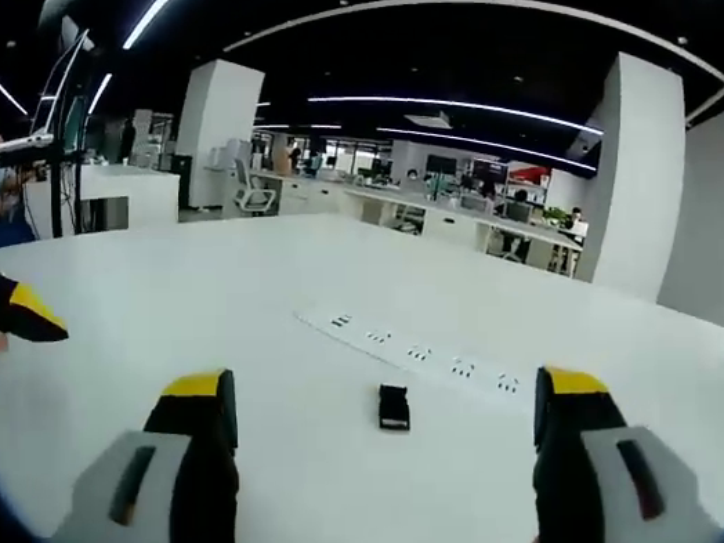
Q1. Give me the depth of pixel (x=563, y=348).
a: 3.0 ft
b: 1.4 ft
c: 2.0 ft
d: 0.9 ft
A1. d

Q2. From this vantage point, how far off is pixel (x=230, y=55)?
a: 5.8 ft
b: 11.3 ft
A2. b

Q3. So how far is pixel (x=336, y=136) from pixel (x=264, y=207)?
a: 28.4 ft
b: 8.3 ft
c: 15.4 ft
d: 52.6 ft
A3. b

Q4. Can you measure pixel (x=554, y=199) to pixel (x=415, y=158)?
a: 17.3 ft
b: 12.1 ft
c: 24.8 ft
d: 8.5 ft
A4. d

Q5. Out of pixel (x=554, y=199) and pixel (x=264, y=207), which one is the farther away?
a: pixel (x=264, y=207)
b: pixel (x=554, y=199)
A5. b

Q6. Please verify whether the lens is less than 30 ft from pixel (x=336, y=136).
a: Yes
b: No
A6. a

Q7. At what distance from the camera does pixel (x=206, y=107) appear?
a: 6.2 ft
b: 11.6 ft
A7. b

